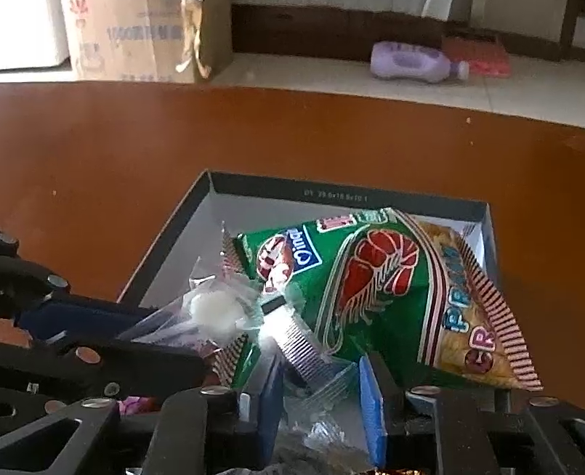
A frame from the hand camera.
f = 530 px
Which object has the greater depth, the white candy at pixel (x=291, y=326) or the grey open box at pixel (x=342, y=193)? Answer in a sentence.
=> Ranking the white candy at pixel (x=291, y=326) and the grey open box at pixel (x=342, y=193) by depth, the farther comes out as the grey open box.
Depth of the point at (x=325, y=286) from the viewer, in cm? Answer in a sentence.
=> In this image, the depth of the point at (x=325, y=286) is roughly 20.0 centimetres.
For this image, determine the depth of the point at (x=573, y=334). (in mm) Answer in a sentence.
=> Looking through the camera, the point at (x=573, y=334) is about 270 millimetres away.
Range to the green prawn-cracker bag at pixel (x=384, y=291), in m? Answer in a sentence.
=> The camera sees the green prawn-cracker bag at pixel (x=384, y=291) at a depth of 0.208 metres.
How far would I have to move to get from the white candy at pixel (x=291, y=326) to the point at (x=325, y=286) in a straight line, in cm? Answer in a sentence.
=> Measured in 3D, the distance from the white candy at pixel (x=291, y=326) to the point at (x=325, y=286) is 4.6 centimetres.
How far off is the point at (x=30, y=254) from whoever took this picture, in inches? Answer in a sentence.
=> From the lens, the point at (x=30, y=254) is about 12.9 inches away.
